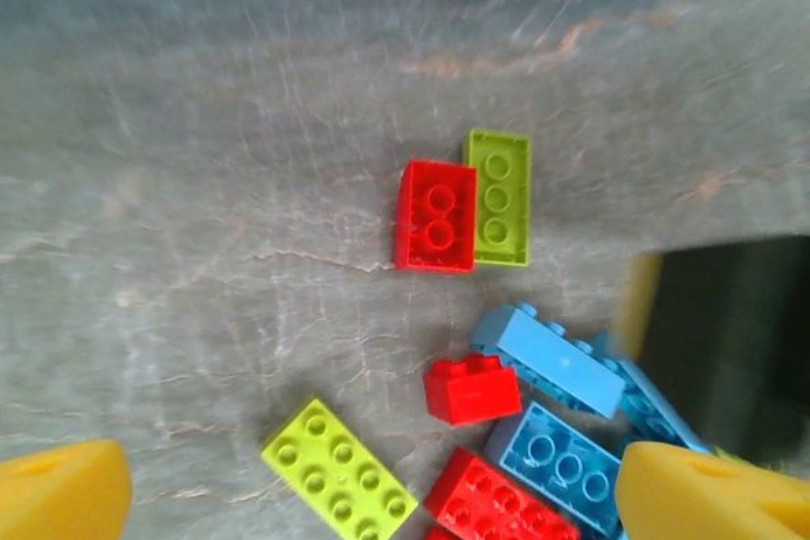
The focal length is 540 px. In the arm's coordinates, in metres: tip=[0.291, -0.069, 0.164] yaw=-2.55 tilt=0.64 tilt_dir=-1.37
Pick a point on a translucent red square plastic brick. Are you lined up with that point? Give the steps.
Translucent red square plastic brick: pixel (474, 499)
Going straight down, the gripper lands at: (285, 391)
Offset right in the image ≈ 0.080 m
Offset up in the image ≈ -0.048 m
Image right, in the arm's axes = (cos(yaw), sin(yaw)) = (cos(-2.55), sin(-2.55)) = (-0.830, -0.558)
Image up, in the arm's axes = (-sin(yaw), cos(yaw)) = (0.558, -0.830)
Move = offset right * image right + offset up * image up = 0.080 * (-0.830, -0.558) + (-0.048) * (0.558, -0.830) = (-0.093, -0.005) m
Goal = tip + move = (0.291, -0.069) + (-0.093, -0.005) = (0.198, -0.074) m
Distance to move = sqrt((-0.093)^2 + (-0.005)^2) = 0.093 m
Lined up (within 0.02 m)? 0.093 >= 0.02, so no
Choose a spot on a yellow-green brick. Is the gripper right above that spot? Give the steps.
Yellow-green brick: pixel (315, 454)
Going straight down, the gripper lands at: (285, 391)
Offset right in the image ≈ 0.010 m
Offset up in the image ≈ -0.024 m
Image right, in the arm's axes = (cos(yaw), sin(yaw)) = (cos(-2.55), sin(-2.55)) = (-0.830, -0.558)
Image up, in the arm's axes = (-sin(yaw), cos(yaw)) = (0.558, -0.830)
Move = offset right * image right + offset up * image up = 0.010 * (-0.830, -0.558) + (-0.024) * (0.558, -0.830) = (-0.022, 0.014) m
Goal = tip + move = (0.291, -0.069) + (-0.022, 0.014) = (0.269, -0.055) m
Distance to move = sqrt((-0.022)^2 + 0.014^2) = 0.026 m
Lined up (within 0.02 m)? 0.026 >= 0.02, so no
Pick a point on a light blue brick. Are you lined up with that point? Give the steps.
Light blue brick: pixel (553, 361)
Going straight down, the gripper lands at: (285, 391)
Offset right in the image ≈ 0.112 m
Offset up in the image ≈ 0.011 m
Image right, in the arm's axes = (cos(yaw), sin(yaw)) = (cos(-2.55), sin(-2.55)) = (-0.830, -0.558)
Image up, in the arm's axes = (-sin(yaw), cos(yaw)) = (0.558, -0.830)
Move = offset right * image right + offset up * image up = 0.112 * (-0.830, -0.558) + 0.011 * (0.558, -0.830) = (-0.087, -0.072) m
Goal = tip + move = (0.291, -0.069) + (-0.087, -0.072) = (0.204, -0.141) m
Distance to move = sqrt((-0.087)^2 + (-0.072)^2) = 0.113 m
Lined up (within 0.02 m)? 0.113 >= 0.02, so no
